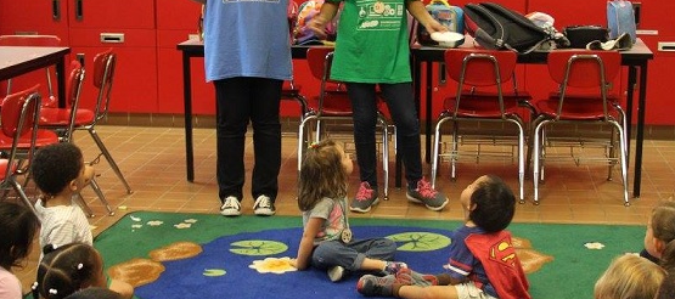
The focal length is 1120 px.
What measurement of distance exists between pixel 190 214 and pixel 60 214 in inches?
75.0

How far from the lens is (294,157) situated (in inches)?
287

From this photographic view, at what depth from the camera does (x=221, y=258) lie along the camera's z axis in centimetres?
500

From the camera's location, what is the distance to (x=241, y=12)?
223 inches

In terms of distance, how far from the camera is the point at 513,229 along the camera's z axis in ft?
18.0

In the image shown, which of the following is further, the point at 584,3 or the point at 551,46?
the point at 584,3

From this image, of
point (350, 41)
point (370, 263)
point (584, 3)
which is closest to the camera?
point (370, 263)

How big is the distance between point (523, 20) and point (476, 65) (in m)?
0.41

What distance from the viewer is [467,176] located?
21.9ft

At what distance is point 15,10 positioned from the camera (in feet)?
27.4

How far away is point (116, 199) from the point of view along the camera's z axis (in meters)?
6.14

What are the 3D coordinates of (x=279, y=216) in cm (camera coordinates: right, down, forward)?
(-30, 35, 575)

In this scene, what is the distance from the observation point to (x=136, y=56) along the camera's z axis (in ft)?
27.2

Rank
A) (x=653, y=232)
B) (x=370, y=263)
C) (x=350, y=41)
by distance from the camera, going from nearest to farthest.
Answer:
(x=653, y=232) < (x=370, y=263) < (x=350, y=41)

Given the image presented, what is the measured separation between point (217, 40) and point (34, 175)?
1877mm

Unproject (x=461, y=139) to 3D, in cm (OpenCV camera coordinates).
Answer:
(83, -7, 749)

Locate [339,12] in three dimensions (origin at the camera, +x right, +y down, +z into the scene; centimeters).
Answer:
(1, -74, 603)

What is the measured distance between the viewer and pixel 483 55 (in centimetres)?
593

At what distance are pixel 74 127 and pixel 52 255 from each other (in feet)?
9.53

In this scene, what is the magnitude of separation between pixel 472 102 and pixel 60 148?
2880 mm

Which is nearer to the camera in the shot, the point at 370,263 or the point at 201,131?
the point at 370,263

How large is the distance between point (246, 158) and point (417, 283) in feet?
9.63

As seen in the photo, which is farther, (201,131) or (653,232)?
(201,131)
